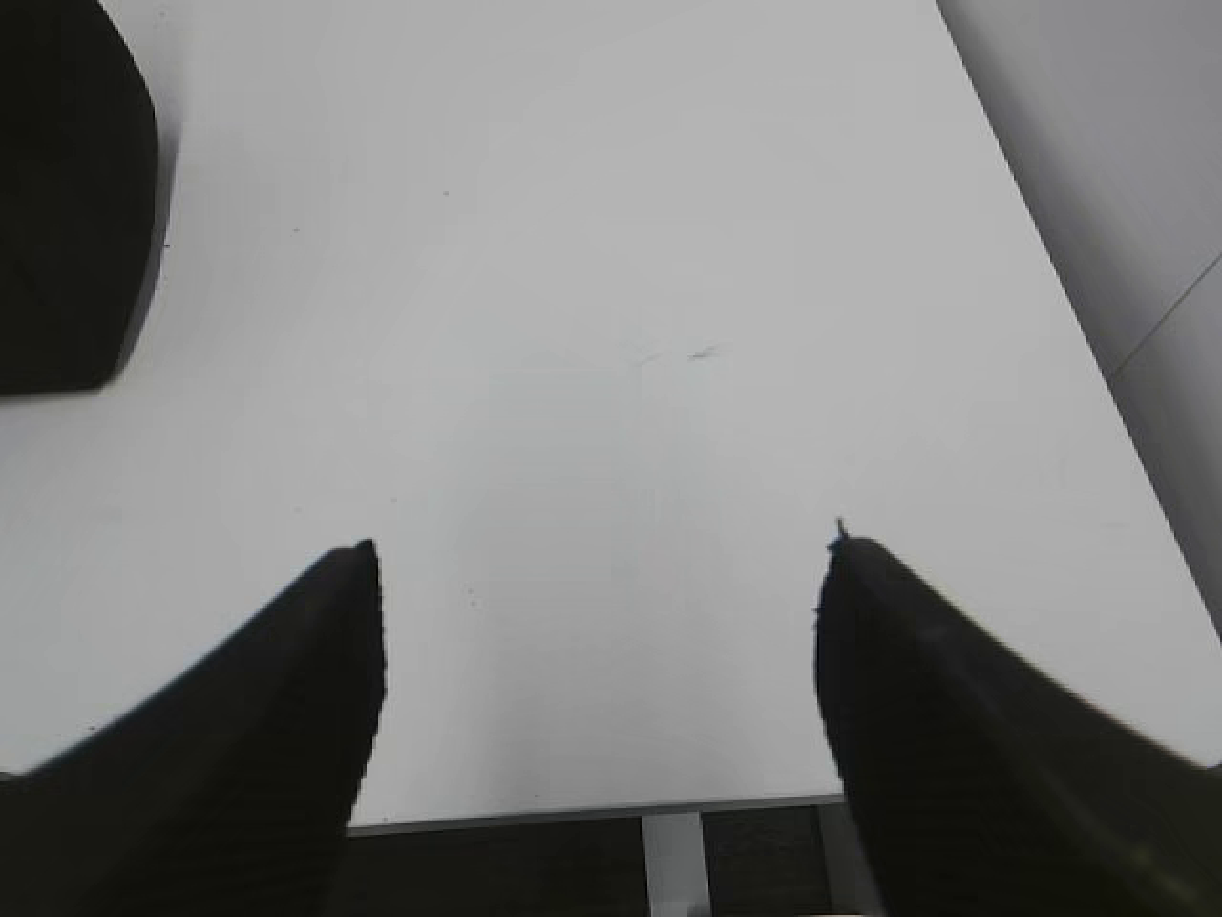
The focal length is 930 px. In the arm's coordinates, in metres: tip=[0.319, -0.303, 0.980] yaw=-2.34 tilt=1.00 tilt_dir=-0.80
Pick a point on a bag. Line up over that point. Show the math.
Bag: at (67, 213)
Where the gripper would land: (557, 861)
Offset right in the image: about -0.181 m
Offset up in the image: about 0.207 m
Image right, in the arm's axes = (cos(yaw), sin(yaw)) = (cos(-2.34), sin(-2.34)) = (-0.696, -0.718)
Image up, in the arm's axes = (-sin(yaw), cos(yaw)) = (0.718, -0.696)
Move = offset right * image right + offset up * image up = -0.181 * (-0.696, -0.718) + 0.207 * (0.718, -0.696) = (0.275, -0.014) m
Goal = tip + move = (0.319, -0.303) + (0.275, -0.014) = (0.594, -0.317) m
Length of the move = sqrt(0.275^2 + (-0.014)^2) = 0.275 m
Lined up to begin with (within 0.02 m)? 0.275 >= 0.02, so no
